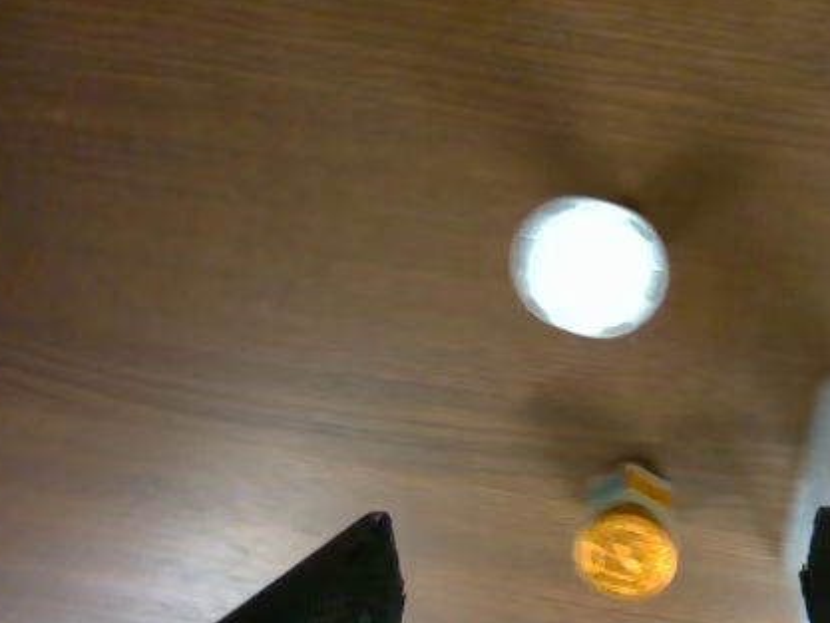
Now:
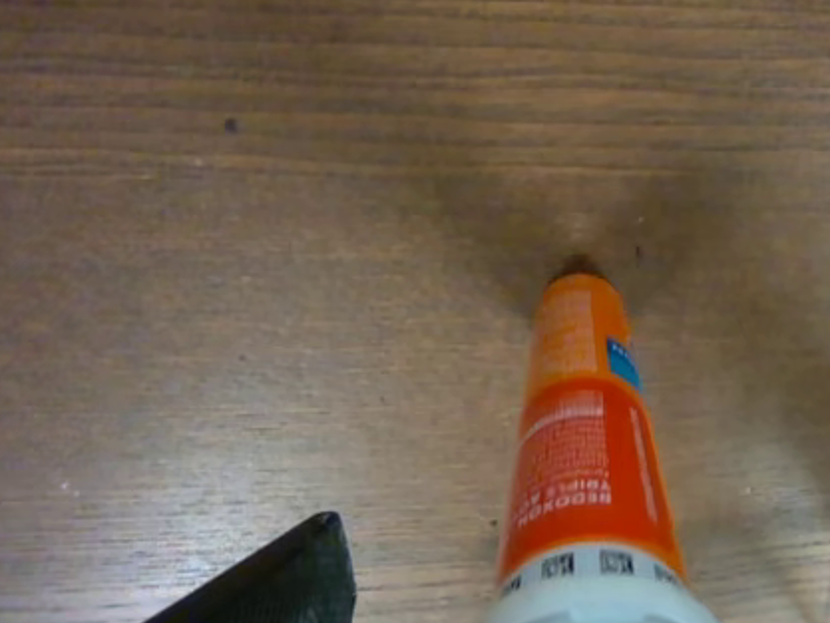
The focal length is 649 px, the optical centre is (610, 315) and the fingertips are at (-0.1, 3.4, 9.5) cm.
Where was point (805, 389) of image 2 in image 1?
[777, 320]
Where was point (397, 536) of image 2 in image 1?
[456, 384]
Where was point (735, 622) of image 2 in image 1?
[701, 512]
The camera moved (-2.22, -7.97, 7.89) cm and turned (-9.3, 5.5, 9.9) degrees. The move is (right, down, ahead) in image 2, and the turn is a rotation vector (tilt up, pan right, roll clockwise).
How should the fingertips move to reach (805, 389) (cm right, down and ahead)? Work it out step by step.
Match in image 1: (777, 320)
Lens distortion: small
With the camera's turn undone = (777, 320) rotated by (9.3, -5.5, -9.9) degrees = (703, 192)
Disparity in y = 192 − 389 = -197 px
Pixels from centre = 192 − 315 = -123 px
Depth = (focal length × move down − pixels from centre × move ahead) ÷ disparity = (649 × (-7.97) − (-123) × 7.89) ÷ (-197) = (-5172.53 − (-970.47)) ÷ (-197) = -4202.06 ÷ (-197) = 21.3 cm
Right of the camera = (x − centre x) × depth ÷ focal length = (805 − 610) × 21.3 ÷ 649 = 6.4 cm
Down from the camera = (y − centre y) × depth ÷ focal length = (389 − 315) × 21.3 ÷ 649 = 2.4 cm
From the fingertips = (right, down, depth) − fingertips = (6.4, 2.4, 21.3) − (-0.1, 3.4, 9.5) = (6.5, -1.0, 11.8) cm
Is that point where the fingertips would close? no
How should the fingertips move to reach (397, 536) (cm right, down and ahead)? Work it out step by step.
Match in image 1: (456, 384)
Lens distortion: small
With the camera's turn undone = (456, 384) rotated by (9.3, -5.5, -9.9) degrees = (396, 311)
Disparity in y = 311 − 536 = -225 px
Pixels from centre = 311 − 315 = -4 px
Depth = (focal length × move down − pixels from centre × move ahead) ÷ disparity = (649 × (-7.97) − (-4) × 7.89) ÷ (-225) = (-5172.53 − (-31.56)) ÷ (-225) = -5140.97 ÷ (-225) = 22.8 cm
Right of the camera = (x − centre x) × depth ÷ focal length = (397 − 610) × 22.8 ÷ 649 = -7.5 cm
Down from the camera = (y − centre y) × depth ÷ focal length = (536 − 315) × 22.8 ÷ 649 = 7.8 cm
From the fingertips = (right, down, depth) − fingertips = (-7.5, 7.8, 22.8) − (-0.1, 3.4, 9.5) = (-7.4, 4.4, 13.3) cm
Is that point where the fingertips would close? no
